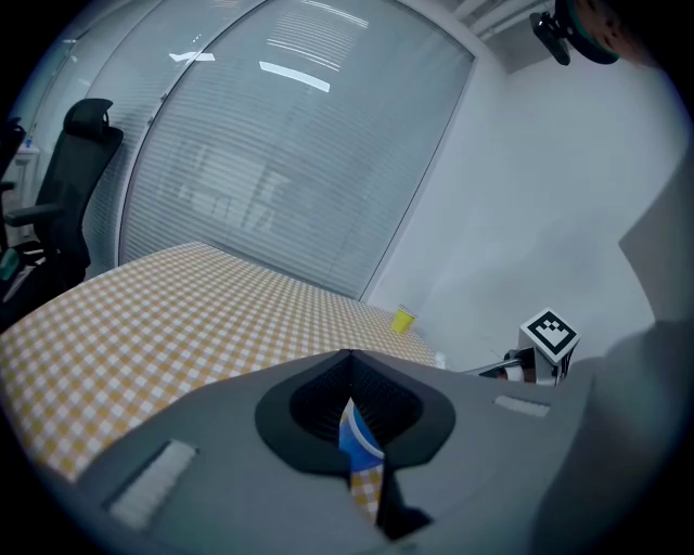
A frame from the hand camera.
> Please compute the straight-line distance between the spot at x=257, y=304 and the spot at x=364, y=235. Use cm.
~41.5 cm
> Need to know if the spot at x=287, y=311 is further from the camera than the spot at x=270, y=206.
No
> Is the spot at x=257, y=304 nearer the camera than the spot at x=295, y=288 is?
Yes
> How far away from the viewer does the spot at x=253, y=140 sit, in cm?
~38.7 cm
> Check: the spot at x=248, y=240 nearer than 90 cm to camera?
Yes
> Give the depth of the spot at x=364, y=235 relative to the camera. Use cm.
~57.4 cm
